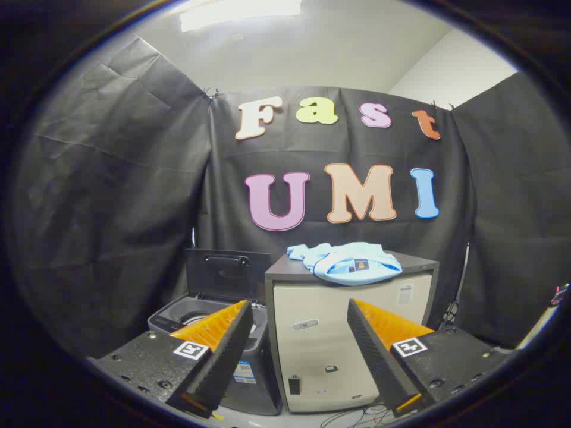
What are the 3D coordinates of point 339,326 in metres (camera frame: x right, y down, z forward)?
(0.101, 0.250, 0.309)

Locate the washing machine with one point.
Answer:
(199, 315)

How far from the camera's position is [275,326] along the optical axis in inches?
12.75

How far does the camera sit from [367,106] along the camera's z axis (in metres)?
0.91

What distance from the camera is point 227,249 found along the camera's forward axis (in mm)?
914

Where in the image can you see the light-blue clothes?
(350, 261)

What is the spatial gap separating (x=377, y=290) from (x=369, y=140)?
0.88 meters

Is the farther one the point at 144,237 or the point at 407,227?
the point at 407,227

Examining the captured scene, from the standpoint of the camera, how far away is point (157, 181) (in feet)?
2.12

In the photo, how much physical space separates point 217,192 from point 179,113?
0.51 meters

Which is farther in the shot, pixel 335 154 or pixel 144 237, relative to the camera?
pixel 335 154

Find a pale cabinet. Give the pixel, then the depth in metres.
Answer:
(335, 351), 0.306 metres

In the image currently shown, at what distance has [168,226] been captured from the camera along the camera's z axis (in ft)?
2.30

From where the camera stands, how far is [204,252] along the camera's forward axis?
0.70 metres

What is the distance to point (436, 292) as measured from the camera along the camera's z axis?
2.515 ft

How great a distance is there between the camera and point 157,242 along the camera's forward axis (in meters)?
0.64

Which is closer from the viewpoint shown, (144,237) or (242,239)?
(144,237)

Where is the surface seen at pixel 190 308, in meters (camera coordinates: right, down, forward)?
(-0.375, 0.401, 0.595)

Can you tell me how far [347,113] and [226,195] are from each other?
2.718 ft

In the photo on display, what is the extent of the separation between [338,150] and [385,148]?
0.27 meters
